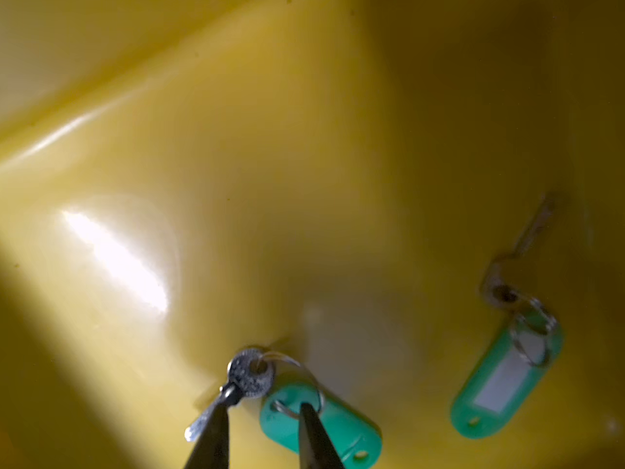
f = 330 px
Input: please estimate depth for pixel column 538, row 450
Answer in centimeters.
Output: It's roughly 14.2 cm from the lens.
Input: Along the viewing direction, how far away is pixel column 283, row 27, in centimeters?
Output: 8.5 cm, roughly.
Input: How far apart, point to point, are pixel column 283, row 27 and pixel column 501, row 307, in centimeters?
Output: It comes to 10.7 cm.
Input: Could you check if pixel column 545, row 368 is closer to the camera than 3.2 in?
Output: no
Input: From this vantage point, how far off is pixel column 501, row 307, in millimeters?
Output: It's roughly 122 mm from the lens.
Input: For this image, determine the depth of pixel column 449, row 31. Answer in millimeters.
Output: About 97 mm.
